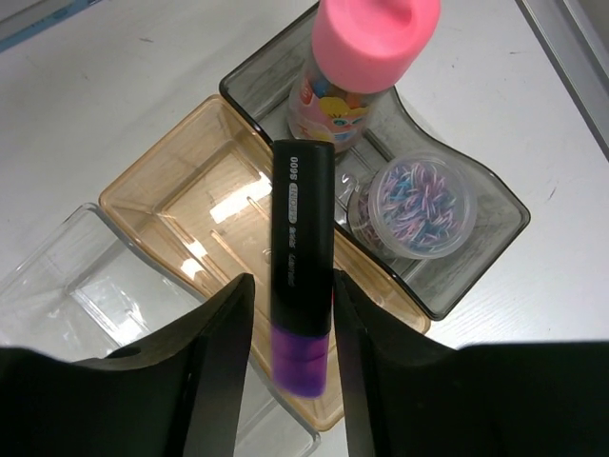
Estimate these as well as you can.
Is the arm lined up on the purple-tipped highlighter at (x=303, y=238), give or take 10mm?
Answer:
No.
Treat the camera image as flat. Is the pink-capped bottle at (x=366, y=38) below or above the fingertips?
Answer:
Above.
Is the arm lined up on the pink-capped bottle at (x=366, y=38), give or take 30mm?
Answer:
No.
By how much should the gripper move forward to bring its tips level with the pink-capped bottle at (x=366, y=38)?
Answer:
0.050m.
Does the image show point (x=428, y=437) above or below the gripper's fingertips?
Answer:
Below.
